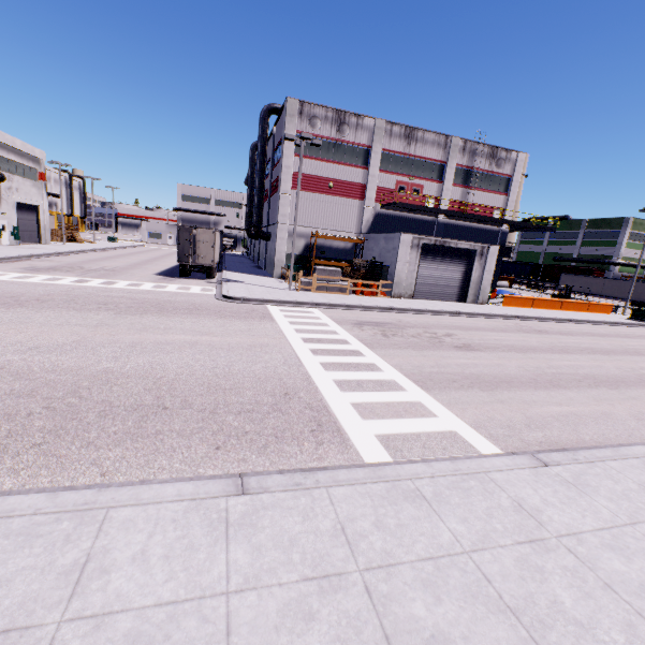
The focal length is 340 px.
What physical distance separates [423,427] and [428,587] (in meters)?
3.98

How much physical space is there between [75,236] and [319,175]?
40539mm

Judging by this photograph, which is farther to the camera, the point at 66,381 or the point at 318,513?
the point at 66,381

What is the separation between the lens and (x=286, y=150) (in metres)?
29.6

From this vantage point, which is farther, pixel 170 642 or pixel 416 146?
pixel 416 146

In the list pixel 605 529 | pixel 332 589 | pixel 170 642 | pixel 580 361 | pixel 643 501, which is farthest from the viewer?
pixel 580 361

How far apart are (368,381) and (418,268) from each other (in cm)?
1929

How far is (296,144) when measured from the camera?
23.1 metres

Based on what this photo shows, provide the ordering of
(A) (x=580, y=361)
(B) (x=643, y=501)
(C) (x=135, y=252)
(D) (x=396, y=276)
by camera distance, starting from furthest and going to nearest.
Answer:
(C) (x=135, y=252) > (D) (x=396, y=276) > (A) (x=580, y=361) > (B) (x=643, y=501)

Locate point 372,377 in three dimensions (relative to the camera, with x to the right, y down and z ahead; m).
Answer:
(1.44, 1.57, 9.80)

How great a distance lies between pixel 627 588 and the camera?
3603 millimetres

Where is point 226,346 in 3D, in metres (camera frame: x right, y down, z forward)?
(-3.11, 0.77, 11.16)

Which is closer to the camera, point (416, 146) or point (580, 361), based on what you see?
point (580, 361)

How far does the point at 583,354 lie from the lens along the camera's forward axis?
618 inches

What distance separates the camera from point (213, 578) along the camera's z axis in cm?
321

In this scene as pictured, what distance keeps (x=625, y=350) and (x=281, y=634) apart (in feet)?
72.0

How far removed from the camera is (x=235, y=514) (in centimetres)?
401

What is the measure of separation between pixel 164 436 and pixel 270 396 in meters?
2.52

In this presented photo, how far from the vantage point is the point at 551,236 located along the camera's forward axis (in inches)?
3115

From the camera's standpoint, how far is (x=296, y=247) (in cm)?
3189

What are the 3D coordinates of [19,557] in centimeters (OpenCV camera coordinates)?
(-287, 223, 321)

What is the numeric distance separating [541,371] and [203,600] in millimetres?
12806

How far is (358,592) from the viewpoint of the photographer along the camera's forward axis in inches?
127
